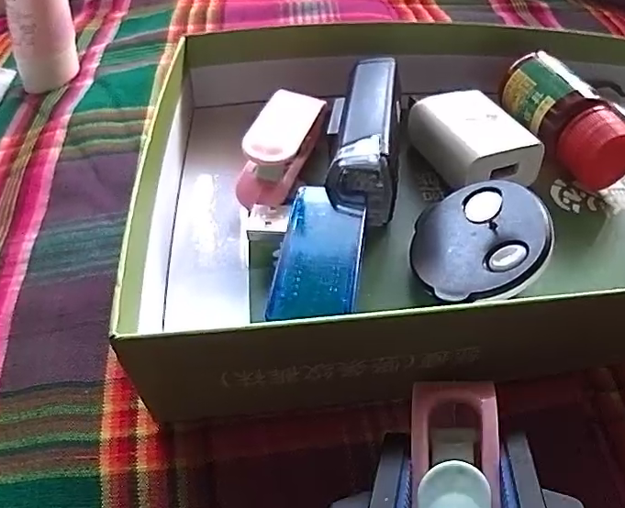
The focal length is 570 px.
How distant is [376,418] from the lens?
13.6cm

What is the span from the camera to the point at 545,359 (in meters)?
0.132

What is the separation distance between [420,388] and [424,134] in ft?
0.345

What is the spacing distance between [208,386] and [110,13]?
0.301m

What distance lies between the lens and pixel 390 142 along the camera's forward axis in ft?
0.553

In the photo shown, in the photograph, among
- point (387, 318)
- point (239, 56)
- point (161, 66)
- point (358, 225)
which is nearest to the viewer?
point (387, 318)

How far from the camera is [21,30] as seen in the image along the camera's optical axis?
0.237 meters

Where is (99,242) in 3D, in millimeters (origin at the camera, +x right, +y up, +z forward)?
(-74, 5, 185)

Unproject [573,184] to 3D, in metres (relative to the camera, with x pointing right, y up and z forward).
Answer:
(0.096, 0.028, 0.195)

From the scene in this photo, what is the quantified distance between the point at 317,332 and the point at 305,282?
0.108 ft

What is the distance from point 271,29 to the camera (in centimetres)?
21.5

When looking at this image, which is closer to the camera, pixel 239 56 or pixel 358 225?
pixel 358 225

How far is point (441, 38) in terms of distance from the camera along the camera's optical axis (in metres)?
0.220

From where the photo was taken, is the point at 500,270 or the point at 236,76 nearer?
the point at 500,270

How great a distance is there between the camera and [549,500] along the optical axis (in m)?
0.083

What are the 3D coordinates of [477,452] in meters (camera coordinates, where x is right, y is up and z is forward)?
(0.033, -0.040, 0.106)

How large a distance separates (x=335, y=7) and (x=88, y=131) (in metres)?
0.165

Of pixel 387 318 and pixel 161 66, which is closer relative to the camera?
pixel 387 318

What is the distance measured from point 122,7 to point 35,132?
147mm

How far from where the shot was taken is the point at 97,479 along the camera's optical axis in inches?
5.01

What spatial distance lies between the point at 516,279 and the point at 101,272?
12.6cm

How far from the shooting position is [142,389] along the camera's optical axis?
12.5 centimetres

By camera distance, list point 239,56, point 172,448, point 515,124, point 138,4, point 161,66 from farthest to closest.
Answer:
point 138,4
point 161,66
point 239,56
point 515,124
point 172,448
